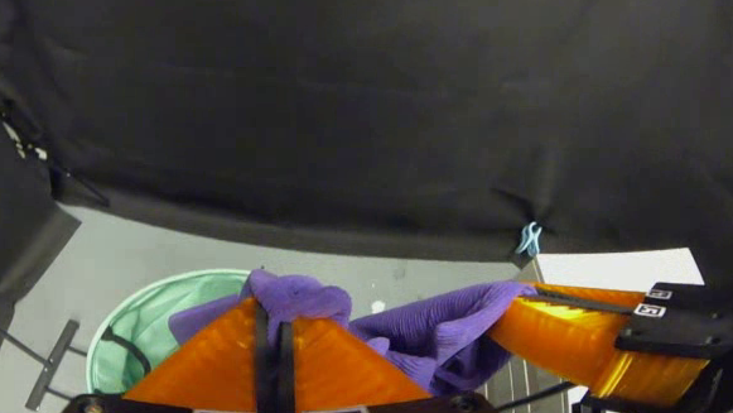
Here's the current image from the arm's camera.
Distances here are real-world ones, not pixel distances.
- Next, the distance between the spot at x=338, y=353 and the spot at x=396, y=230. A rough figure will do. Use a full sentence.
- The direct distance between the spot at x=338, y=353 and the spot at x=396, y=230 works out to 42 inches.
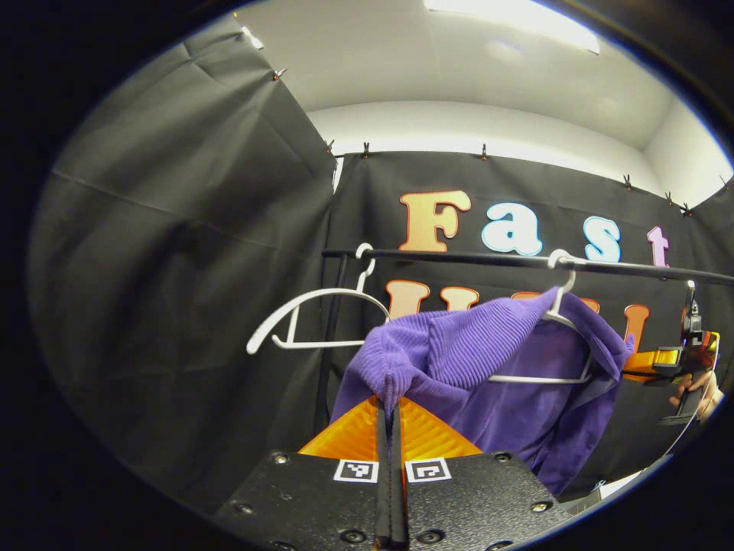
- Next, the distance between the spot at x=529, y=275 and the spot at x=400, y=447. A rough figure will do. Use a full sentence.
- The direct distance between the spot at x=529, y=275 and the spot at x=400, y=447 works out to 31 inches.
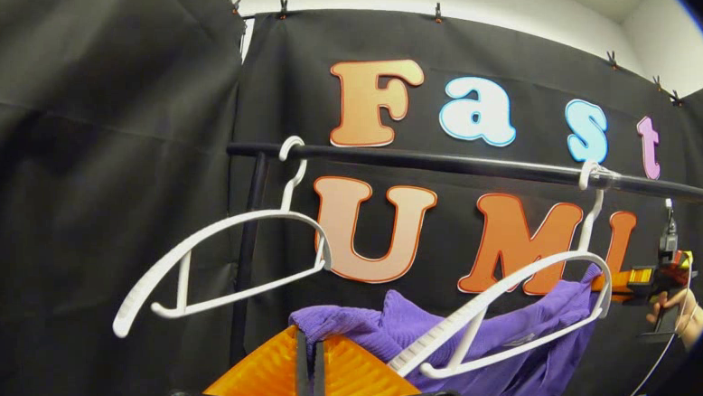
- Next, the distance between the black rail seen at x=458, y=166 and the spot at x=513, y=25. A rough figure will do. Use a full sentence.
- The direct distance between the black rail seen at x=458, y=166 and the spot at x=513, y=25 works out to 39 inches.
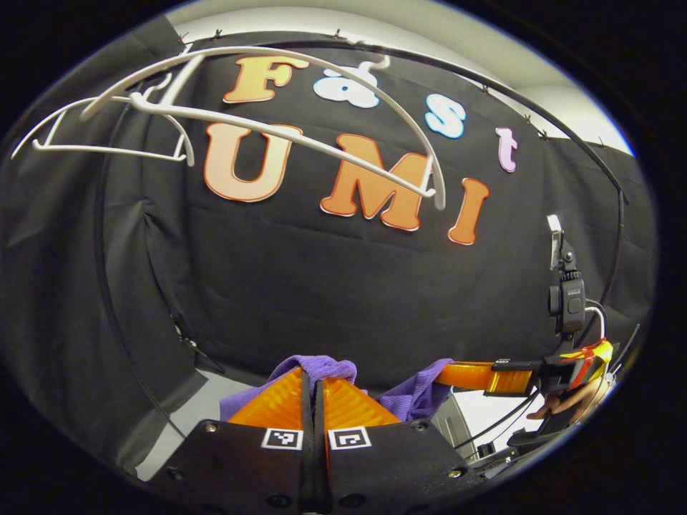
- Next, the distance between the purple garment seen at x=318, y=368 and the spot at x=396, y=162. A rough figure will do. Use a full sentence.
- The direct distance between the purple garment seen at x=318, y=368 and the spot at x=396, y=162 works out to 28 inches.
